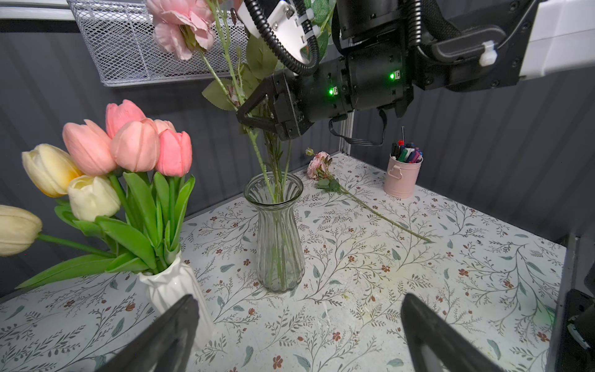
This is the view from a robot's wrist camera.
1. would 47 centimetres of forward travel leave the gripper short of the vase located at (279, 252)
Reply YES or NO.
NO.
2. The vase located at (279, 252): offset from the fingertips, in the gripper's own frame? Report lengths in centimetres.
Left by 3.0 centimetres / down by 16.9 centimetres / forward by 20.9 centimetres.
